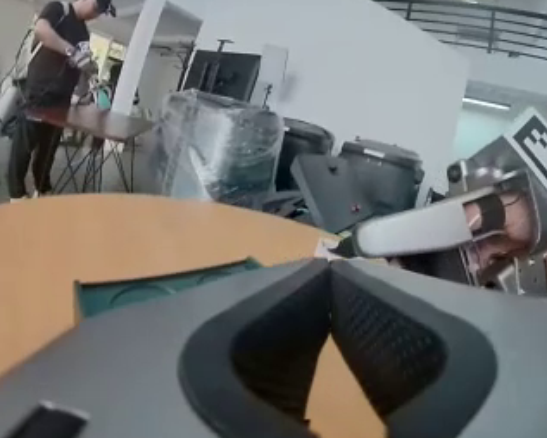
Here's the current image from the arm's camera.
- box in frame: yes
- farther of the surface at [527, 43] and the surface at [211, 116]: the surface at [527, 43]
- farthest of the surface at [335, 118] and the surface at [102, 116]: the surface at [335, 118]
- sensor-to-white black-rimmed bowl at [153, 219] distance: white black-rimmed bowl not found
